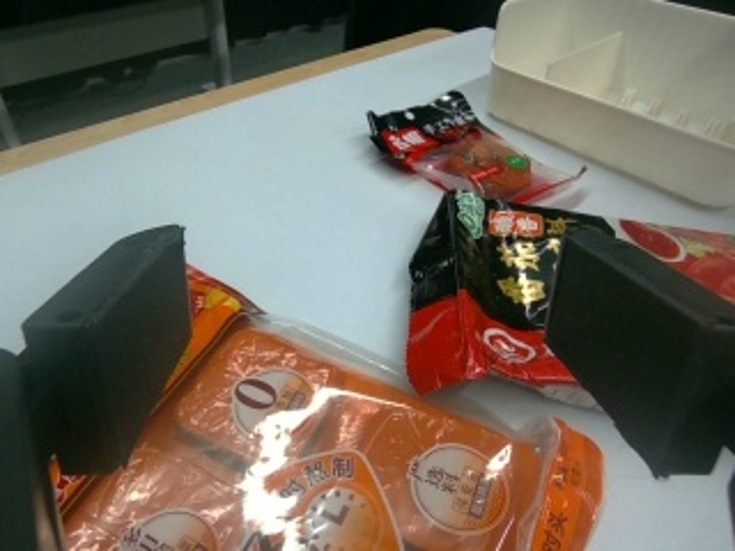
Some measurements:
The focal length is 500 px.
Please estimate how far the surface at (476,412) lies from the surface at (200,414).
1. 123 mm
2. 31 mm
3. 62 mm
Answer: 1
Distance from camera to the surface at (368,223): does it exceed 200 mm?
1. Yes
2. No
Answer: 1
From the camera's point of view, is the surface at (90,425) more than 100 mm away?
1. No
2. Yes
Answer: 1
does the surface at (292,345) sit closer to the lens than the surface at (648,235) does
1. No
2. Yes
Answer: 2
